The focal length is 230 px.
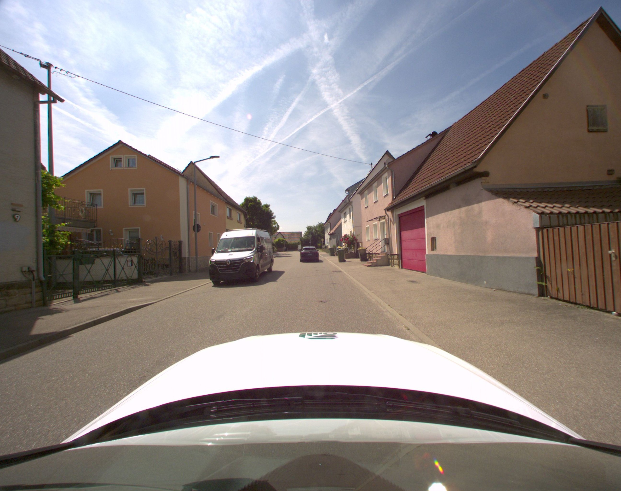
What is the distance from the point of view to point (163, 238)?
15.0m

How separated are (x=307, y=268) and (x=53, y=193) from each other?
38.2ft

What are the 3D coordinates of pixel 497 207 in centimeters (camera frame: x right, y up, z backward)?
(507, 100, -643)

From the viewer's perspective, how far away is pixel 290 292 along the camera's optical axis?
7816 millimetres

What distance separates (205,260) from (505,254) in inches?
709

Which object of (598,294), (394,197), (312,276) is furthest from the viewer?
(394,197)

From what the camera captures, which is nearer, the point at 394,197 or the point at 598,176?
the point at 598,176

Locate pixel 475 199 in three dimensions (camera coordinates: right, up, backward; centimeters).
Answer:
(499, 136, -722)

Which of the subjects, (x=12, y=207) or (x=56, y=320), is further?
(x=12, y=207)

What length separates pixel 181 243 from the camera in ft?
49.1

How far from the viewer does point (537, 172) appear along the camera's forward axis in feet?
23.2

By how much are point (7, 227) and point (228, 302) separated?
6124 mm

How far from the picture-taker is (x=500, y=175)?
7036 millimetres

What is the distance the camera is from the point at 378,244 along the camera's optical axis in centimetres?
1609

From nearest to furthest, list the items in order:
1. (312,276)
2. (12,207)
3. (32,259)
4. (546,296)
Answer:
(546,296) → (12,207) → (32,259) → (312,276)

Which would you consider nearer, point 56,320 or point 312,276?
point 56,320

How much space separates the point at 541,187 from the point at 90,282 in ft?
58.4

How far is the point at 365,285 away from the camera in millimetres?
8418

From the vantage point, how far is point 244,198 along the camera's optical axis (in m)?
38.5

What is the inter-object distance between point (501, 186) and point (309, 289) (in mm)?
6737

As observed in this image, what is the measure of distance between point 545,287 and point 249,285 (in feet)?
29.4

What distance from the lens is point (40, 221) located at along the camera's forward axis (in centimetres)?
693

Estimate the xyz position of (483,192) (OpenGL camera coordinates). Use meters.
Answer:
(5.01, 1.51, -6.91)
